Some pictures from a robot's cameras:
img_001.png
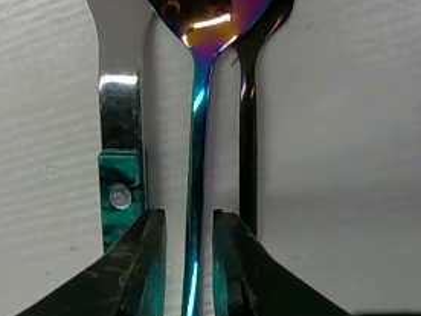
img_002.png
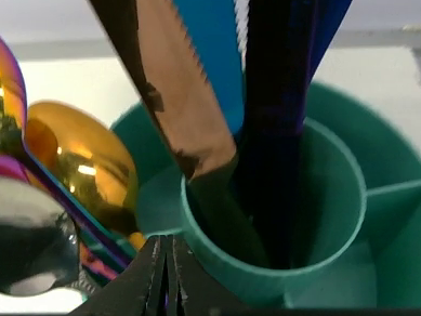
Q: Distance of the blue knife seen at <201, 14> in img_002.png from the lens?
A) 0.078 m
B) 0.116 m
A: B
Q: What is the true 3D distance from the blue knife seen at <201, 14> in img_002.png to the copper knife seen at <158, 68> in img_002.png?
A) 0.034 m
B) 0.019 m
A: B
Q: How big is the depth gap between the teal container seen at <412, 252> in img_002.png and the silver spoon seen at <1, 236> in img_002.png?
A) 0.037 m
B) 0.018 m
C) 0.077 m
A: C
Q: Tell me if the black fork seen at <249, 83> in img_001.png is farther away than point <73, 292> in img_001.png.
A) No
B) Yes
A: B
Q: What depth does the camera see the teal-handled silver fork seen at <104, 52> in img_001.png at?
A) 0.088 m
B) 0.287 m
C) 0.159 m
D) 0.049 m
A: C
